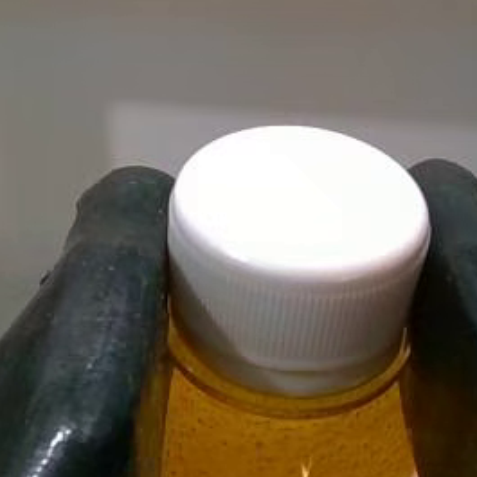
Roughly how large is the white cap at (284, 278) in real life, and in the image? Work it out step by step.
Real size ≈ 3.1 cm
Opposite edges: (257, 388), (322, 130)
Size in pixels = √((322 − 257)² + (388 − 130)²) = 266 px
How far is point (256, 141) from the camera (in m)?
0.086
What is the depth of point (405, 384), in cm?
8.2
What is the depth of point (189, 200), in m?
0.076
